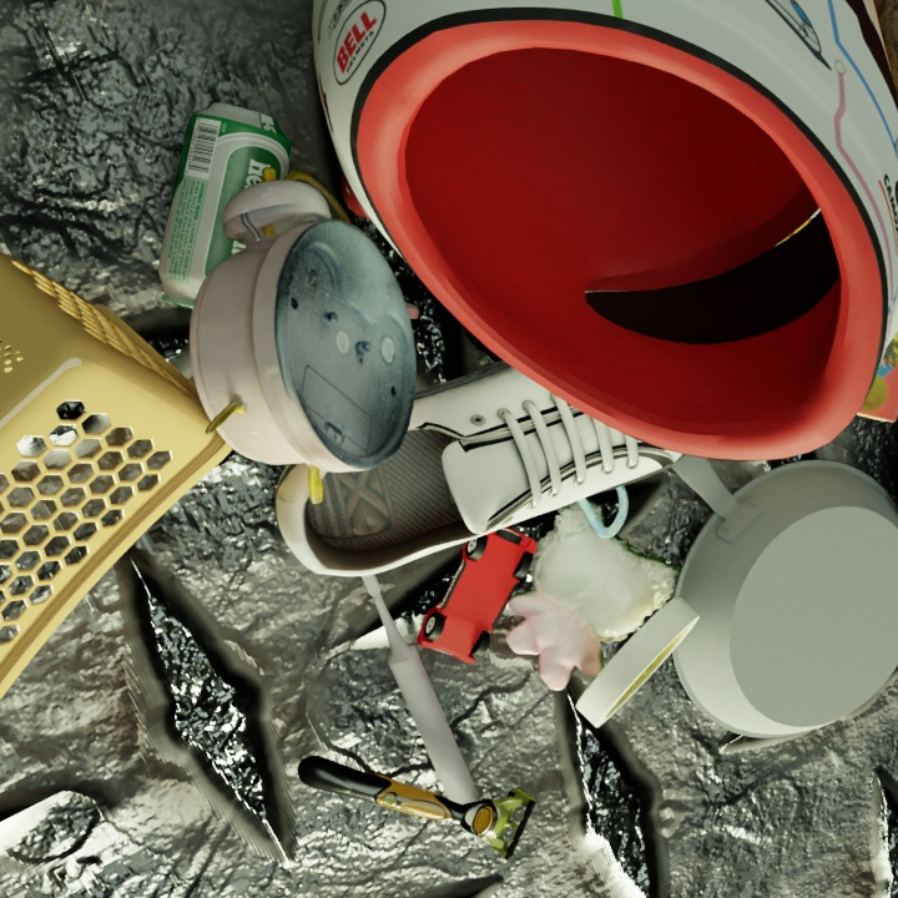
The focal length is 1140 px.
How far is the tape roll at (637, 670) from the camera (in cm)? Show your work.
Opposite edges: (689, 605), (584, 717)
Physical size across the view ≈ 9.5 cm
Size in pixels = √((689 − 584)² + (717 − 605)²) = 154 px
Distance = focal length × physical size ÷ size in pixels = 1140 × 9.5 ÷ 154 = 70.3 cm
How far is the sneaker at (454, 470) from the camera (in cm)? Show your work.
Opposite edges: (290, 551), (625, 434)
Physical size across the view ≈ 19.0 cm
Size in pixels = √((625 − 290)² + (551 − 434)²) = 355 px
Distance = focal length × physical size ÷ size in pixels = 1140 × 19.0 ÷ 355 = 61.0 cm
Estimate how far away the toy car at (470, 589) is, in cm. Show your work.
Opposite edges: (513, 530), (443, 653)
Physical size across the view ≈ 8.5 cm
Size in pixels = √((513 − 443)² + (653 − 530)²) = 142 px
Distance = focal length × physical size ÷ size in pixels = 1140 × 8.5 ÷ 142 = 68.2 cm
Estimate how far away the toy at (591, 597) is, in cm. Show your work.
Opposite edges: (636, 553), (548, 686)
Physical size across the view ≈ 9.8 cm
Size in pixels = √((636 − 548)² + (686 − 553)²) = 159 px
Distance = focal length × physical size ÷ size in pixels = 1140 × 9.8 ÷ 159 = 70.3 cm
